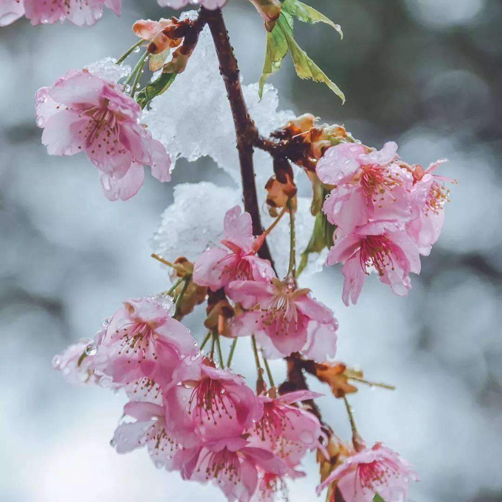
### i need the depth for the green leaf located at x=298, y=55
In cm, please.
22.3 centimeters

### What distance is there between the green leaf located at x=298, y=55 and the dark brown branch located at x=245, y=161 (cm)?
2.9 centimeters

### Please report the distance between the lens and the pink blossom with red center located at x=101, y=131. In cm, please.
21.1 centimeters

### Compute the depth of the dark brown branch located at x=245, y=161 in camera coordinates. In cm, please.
23.1 centimeters

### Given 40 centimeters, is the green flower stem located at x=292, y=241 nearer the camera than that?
Yes

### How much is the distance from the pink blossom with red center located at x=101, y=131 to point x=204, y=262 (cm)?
3.9 centimeters

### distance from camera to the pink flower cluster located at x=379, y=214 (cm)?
20.9 centimeters

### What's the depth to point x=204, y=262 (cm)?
21.9 centimeters

